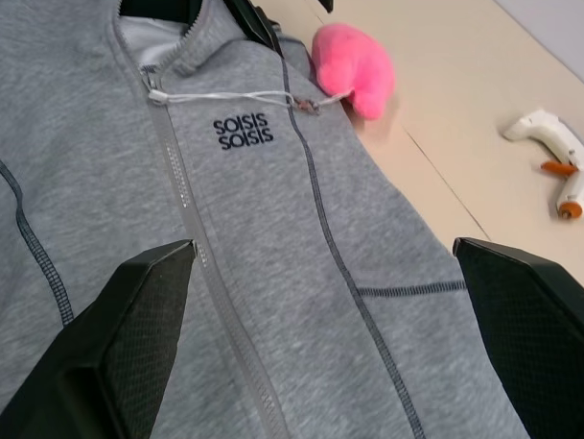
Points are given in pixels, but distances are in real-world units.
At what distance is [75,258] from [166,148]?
0.10 meters

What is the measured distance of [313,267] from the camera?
260mm

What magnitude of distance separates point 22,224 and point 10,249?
15mm

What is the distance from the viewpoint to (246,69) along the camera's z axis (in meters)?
0.30

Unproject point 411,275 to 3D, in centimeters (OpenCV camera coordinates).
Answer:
(8.2, 3.8, 26.1)

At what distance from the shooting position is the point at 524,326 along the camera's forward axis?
75 millimetres

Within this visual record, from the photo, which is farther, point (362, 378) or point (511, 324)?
point (362, 378)

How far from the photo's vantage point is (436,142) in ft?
1.32

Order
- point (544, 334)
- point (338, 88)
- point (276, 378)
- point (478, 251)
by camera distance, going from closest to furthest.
point (544, 334)
point (478, 251)
point (276, 378)
point (338, 88)

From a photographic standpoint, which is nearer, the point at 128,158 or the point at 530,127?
the point at 128,158

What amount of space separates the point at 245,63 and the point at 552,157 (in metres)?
0.38

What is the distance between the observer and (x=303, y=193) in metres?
0.28

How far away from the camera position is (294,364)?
0.22 metres

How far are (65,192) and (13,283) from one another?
5.8cm

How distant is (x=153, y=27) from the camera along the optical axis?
12.59 inches

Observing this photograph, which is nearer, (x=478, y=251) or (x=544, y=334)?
(x=544, y=334)

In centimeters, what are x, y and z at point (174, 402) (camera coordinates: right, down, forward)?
(-6.2, 9.6, 19.5)

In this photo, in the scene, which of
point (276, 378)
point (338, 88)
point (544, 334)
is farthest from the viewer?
point (338, 88)

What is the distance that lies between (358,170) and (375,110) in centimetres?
8.7

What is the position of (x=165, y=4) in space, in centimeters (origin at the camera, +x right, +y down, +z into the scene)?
(-11.3, -19.3, 33.1)

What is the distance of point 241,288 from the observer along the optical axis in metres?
0.24

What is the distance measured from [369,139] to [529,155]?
21.0 centimetres

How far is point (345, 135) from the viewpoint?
328mm
